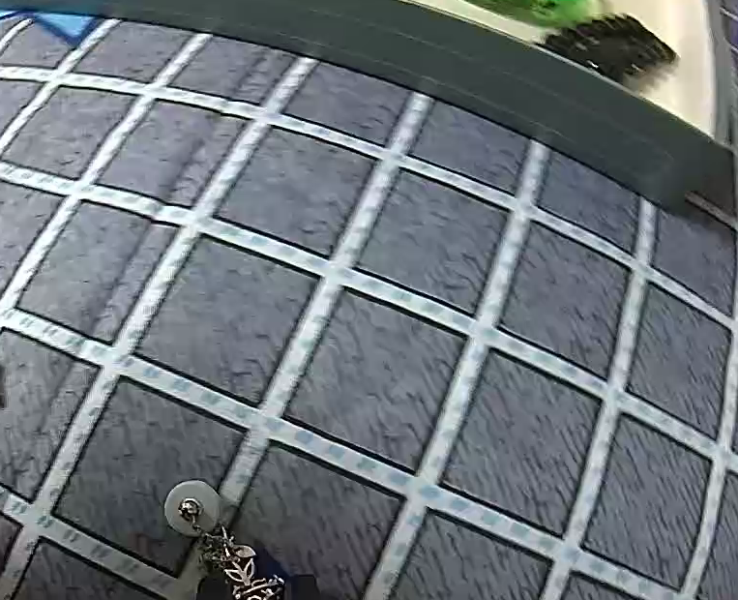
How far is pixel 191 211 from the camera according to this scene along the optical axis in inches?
6.11

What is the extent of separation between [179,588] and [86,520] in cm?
2.7

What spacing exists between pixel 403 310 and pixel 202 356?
51 millimetres

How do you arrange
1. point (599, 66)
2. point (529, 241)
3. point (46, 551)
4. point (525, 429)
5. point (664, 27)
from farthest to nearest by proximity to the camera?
point (664, 27) → point (599, 66) → point (529, 241) → point (525, 429) → point (46, 551)

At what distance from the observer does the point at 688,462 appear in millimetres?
142

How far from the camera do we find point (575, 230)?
16.7 cm

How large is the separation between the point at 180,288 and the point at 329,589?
3.20 inches

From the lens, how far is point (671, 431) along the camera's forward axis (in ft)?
0.47

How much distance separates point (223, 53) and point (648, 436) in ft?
0.57

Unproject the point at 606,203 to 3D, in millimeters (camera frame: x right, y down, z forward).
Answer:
(74, -33, 174)

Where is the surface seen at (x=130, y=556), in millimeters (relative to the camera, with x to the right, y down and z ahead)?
(-52, 56, 115)

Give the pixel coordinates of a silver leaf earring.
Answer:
[239,568]

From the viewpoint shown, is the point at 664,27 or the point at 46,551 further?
the point at 664,27

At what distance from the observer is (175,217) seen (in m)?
0.15

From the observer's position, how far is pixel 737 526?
135 mm

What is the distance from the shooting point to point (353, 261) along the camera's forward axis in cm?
15.3

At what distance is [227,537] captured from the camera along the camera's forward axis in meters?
0.12

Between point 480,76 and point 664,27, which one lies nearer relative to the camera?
point 480,76
